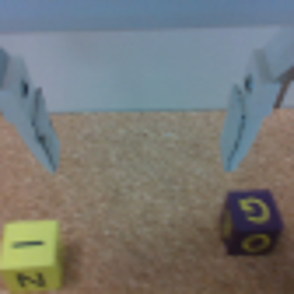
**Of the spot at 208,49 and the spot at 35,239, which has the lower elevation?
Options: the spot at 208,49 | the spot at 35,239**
the spot at 35,239

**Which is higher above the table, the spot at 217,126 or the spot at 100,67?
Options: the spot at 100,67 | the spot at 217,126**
the spot at 100,67

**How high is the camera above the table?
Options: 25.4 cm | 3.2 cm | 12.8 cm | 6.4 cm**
25.4 cm

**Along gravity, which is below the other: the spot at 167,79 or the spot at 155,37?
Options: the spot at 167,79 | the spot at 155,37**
the spot at 167,79

